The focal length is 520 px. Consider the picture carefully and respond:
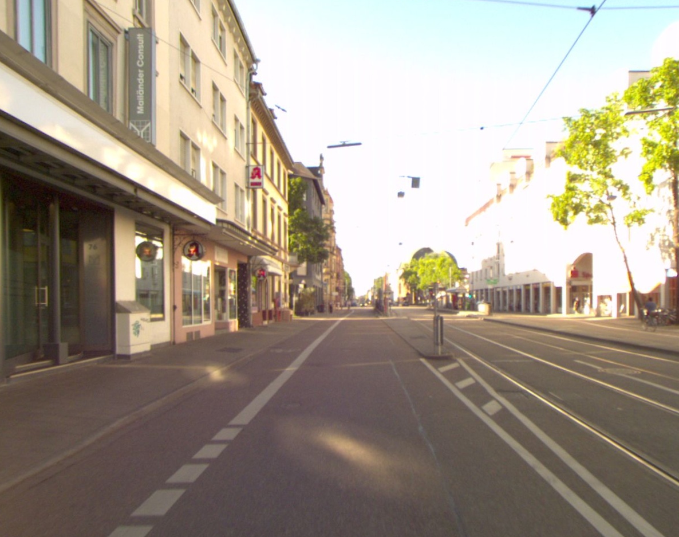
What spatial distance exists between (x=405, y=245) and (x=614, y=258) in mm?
17325

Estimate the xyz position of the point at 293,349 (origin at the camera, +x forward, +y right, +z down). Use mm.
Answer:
(16695, -1457, 2642)

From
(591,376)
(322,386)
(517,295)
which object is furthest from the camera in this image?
(517,295)

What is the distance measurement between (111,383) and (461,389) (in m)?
6.48

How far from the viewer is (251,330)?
2436 centimetres

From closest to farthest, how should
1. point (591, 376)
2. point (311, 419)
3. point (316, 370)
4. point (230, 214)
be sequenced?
point (311, 419) → point (591, 376) → point (316, 370) → point (230, 214)

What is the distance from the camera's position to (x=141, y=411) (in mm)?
7587

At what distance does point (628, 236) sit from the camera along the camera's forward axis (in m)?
39.0

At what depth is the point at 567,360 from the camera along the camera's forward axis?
1384 centimetres

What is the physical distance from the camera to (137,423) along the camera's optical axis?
23.0ft

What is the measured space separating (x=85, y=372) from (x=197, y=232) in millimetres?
7018

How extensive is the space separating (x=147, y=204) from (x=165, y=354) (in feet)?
15.5

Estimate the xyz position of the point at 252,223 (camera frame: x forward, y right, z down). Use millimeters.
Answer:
(26821, -4381, -2187)

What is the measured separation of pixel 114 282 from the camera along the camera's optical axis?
11.8 metres

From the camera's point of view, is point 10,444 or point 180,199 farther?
point 180,199

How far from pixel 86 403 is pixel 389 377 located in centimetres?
600

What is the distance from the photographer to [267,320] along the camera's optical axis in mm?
30177

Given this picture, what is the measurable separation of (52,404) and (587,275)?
51.9m

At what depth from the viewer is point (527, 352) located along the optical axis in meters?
16.1

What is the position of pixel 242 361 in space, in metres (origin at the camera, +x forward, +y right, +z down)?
(13.44, -2.51, 2.46)

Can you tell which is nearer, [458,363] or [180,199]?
[180,199]

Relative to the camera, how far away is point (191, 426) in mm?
7046

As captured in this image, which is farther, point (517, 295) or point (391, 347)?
point (517, 295)
